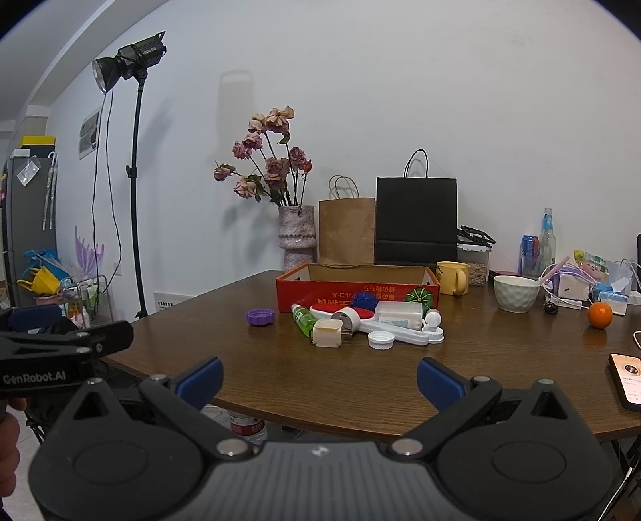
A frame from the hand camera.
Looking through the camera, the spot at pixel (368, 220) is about 94.8 cm away.
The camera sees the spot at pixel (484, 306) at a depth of 62.4 cm.
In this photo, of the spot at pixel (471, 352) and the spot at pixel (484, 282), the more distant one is the spot at pixel (484, 282).
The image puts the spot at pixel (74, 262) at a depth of 180.1 cm.
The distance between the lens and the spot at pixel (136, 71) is 78.5 cm.
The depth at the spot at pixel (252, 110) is 106.0 cm.
